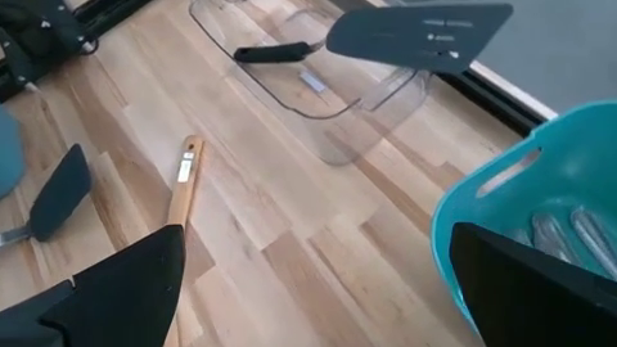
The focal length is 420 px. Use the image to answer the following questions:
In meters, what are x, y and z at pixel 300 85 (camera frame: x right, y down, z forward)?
(-0.011, -0.110, 0.518)

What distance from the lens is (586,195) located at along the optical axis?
0.37m

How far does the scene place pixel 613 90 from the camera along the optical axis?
1.36 metres

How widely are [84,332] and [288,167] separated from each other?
1.340 ft

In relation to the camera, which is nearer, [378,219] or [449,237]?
[449,237]

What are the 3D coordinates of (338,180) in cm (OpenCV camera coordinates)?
(3.1, 0.7, 44.7)

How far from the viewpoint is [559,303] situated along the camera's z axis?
0.242 ft

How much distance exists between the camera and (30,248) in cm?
48.6

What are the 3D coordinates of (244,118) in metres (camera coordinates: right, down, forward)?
(-0.080, -0.068, 0.514)

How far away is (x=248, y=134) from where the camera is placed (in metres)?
0.50

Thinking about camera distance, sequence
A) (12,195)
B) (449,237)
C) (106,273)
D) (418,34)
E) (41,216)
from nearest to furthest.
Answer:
(106,273) < (449,237) < (418,34) < (41,216) < (12,195)

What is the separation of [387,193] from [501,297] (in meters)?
0.34

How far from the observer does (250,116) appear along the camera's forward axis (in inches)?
20.19

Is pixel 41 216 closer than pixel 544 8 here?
Yes

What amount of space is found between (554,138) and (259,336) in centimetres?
29.7

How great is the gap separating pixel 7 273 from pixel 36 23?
1.206ft

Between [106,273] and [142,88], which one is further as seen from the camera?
[142,88]

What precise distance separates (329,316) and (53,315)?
1.139 feet

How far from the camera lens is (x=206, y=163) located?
19.41 inches

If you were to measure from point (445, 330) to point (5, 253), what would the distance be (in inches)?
19.90

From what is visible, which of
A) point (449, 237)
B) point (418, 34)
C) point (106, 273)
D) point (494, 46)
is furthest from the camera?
point (494, 46)

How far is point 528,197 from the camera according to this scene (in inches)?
14.59

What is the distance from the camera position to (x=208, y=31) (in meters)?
0.61
